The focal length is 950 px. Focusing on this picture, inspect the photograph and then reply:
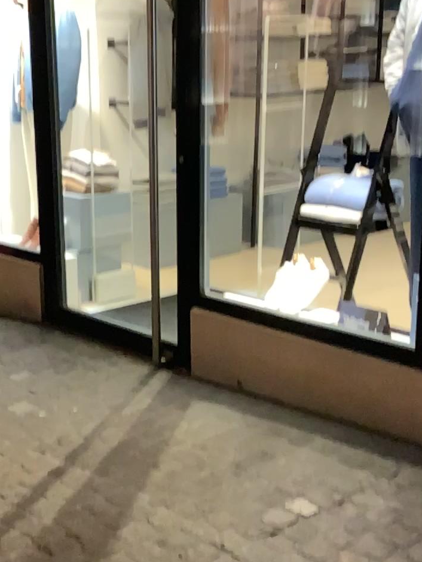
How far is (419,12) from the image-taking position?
3.66m

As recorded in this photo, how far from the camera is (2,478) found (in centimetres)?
329

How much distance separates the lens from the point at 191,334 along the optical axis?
165 inches

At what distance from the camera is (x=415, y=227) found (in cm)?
384

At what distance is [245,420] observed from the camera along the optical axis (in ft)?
12.3

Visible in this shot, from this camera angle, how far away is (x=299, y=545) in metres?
2.75

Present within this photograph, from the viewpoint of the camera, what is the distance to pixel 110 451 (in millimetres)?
3499

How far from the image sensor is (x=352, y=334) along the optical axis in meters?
3.61

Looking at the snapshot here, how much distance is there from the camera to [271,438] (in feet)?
11.7
